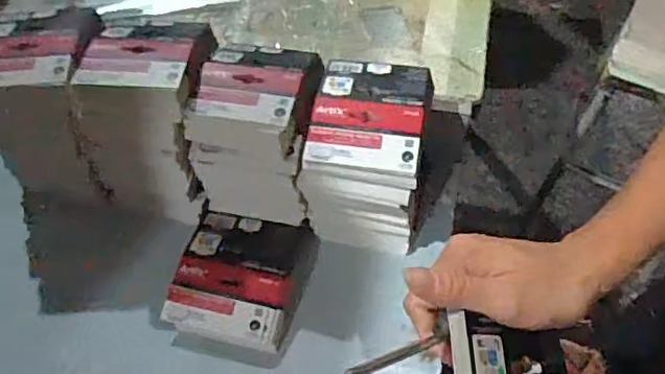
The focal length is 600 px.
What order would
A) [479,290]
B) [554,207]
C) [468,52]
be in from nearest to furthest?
[479,290], [468,52], [554,207]

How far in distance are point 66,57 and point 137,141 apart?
10.0 cm

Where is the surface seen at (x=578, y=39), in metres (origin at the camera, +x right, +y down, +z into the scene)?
(0.673, -0.404, 1.631)

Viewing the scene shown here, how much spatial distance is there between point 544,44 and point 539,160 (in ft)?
1.293

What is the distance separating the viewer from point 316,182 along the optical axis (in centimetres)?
55.9

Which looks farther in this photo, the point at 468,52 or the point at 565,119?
the point at 565,119

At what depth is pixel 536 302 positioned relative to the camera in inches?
11.93

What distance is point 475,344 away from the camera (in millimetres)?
312

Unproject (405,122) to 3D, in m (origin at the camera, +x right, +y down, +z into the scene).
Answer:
(0.065, -0.057, 0.531)

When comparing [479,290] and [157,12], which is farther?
[157,12]

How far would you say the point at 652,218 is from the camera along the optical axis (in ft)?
1.068

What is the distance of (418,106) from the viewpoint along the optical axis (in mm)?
536

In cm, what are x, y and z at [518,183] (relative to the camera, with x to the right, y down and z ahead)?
(43.9, -0.9, 141.2)

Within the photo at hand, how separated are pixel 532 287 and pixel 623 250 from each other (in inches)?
2.26

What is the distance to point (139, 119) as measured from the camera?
1.831 feet

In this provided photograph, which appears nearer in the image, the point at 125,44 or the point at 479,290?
the point at 479,290

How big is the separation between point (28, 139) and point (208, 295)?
237 millimetres

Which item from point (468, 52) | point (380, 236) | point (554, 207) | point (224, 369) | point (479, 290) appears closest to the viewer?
point (479, 290)

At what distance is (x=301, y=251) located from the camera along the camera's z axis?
0.594 meters

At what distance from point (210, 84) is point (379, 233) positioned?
0.220 m

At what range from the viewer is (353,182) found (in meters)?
0.547

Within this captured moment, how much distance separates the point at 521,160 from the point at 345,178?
1005 mm

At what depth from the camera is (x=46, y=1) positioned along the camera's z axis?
2.321ft
